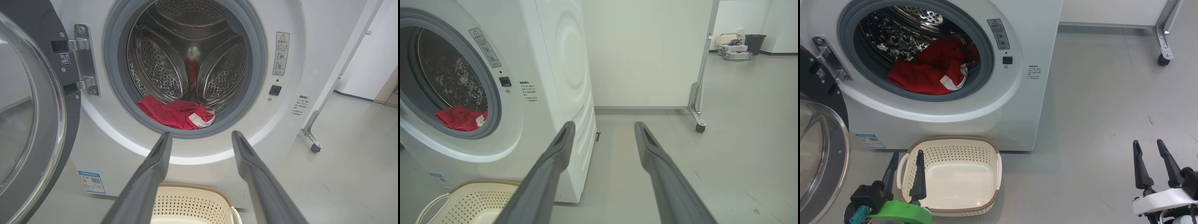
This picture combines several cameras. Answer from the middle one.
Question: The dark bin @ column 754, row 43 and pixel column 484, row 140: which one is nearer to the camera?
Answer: pixel column 484, row 140

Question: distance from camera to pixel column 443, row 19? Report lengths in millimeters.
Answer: 272

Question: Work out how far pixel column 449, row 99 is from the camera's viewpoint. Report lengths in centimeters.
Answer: 50.1

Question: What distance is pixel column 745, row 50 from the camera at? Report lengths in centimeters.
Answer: 237.8

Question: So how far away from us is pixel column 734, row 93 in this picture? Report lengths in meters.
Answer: 1.207

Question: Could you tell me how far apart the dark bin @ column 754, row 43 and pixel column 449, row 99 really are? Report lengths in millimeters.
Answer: 3928

